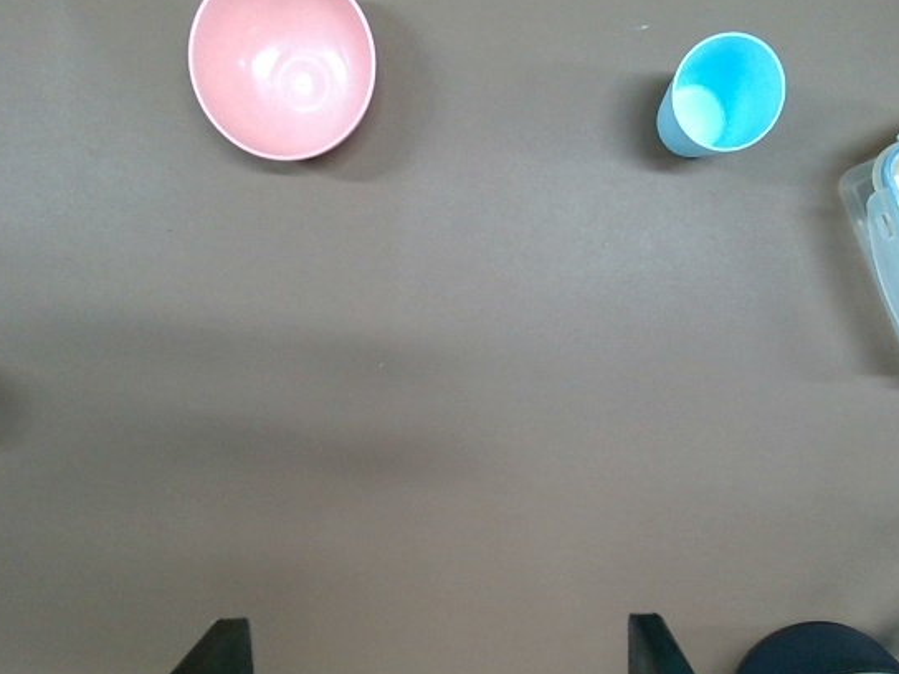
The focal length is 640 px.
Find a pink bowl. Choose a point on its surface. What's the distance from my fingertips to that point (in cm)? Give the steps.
Where the fingertips would meet: at (442, 623), depth ~ 16.4 cm
Pink bowl: at (280, 61), depth ~ 48.8 cm
Forward = object depth - fingertip depth = 48.8 - 16.4 = 32.4 cm
Right of the fingertips ~ -14.7 cm
Down from the fingertips ~ -31.3 cm
Straight-line distance = sqrt(forward**2 + right**2 + down**2) = sqrt(32.4**2 + (-14.7)**2 + (-31.3)**2) = 47.4 cm
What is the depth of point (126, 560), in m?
0.583
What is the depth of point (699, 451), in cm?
56.1
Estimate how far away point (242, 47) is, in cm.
47.5
